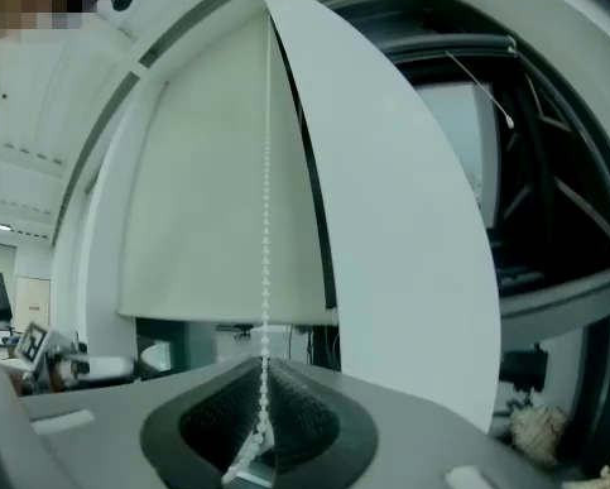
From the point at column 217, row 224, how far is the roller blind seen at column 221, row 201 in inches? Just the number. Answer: 1.9
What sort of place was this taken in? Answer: Indoors, by a window
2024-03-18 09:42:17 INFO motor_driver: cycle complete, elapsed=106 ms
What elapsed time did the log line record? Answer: 106 ms
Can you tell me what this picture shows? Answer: It is a wide-angle, fisheye-like indoor view with a white beaded chain hanging down the middle in front of a pale window blind, with part of a grey gripper along the bottom.
